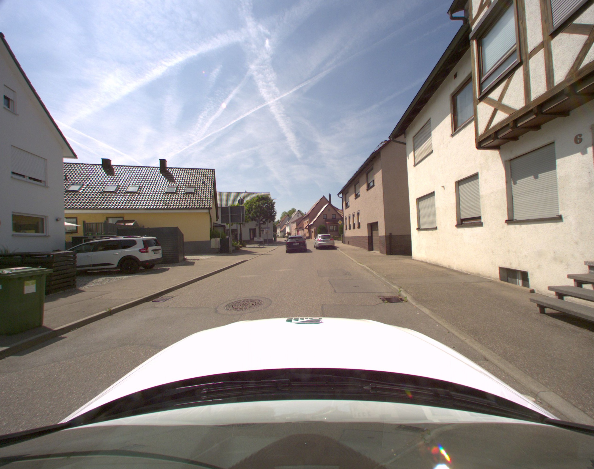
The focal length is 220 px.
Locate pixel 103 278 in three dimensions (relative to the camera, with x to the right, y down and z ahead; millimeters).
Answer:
(-8063, 1837, 9054)

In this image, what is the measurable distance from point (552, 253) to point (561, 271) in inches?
14.2

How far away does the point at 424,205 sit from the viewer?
31.7 ft

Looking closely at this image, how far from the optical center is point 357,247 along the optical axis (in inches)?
763

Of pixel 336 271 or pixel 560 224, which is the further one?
pixel 336 271

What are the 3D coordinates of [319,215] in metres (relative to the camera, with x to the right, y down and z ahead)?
(4.23, -3.89, 50.74)

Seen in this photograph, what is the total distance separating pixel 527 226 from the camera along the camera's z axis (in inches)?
184

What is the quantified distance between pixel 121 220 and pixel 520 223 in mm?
22002

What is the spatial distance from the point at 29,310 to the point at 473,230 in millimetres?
10092

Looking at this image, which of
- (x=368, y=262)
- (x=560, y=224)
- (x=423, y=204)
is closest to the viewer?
(x=560, y=224)

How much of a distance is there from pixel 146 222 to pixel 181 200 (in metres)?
3.15

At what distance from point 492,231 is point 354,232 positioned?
16.3 m

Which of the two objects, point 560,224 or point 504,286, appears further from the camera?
point 504,286

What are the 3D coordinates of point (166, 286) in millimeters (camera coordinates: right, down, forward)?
(-4298, 1698, 7119)

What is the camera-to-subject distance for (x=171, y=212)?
18.4m

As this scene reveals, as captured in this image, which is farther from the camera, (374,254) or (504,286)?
(374,254)

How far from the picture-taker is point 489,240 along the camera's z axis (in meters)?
5.79

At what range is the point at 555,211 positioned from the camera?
409 cm

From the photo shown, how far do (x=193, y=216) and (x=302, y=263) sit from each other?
40.9ft

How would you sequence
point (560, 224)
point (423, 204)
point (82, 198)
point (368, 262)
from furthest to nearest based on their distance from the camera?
point (82, 198) → point (368, 262) → point (423, 204) → point (560, 224)

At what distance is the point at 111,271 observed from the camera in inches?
428

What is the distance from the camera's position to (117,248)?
382 inches

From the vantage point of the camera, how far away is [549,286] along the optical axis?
3.65 metres
